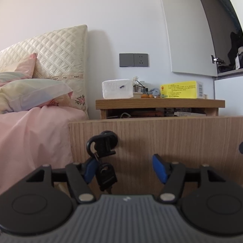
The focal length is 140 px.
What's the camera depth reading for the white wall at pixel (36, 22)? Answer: 69.2 cm
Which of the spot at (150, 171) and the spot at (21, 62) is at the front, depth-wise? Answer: the spot at (150, 171)
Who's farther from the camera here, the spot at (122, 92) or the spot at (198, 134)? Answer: the spot at (122, 92)
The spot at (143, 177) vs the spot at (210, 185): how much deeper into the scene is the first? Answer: 10.1 cm
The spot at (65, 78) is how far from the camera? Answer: 63.1 cm
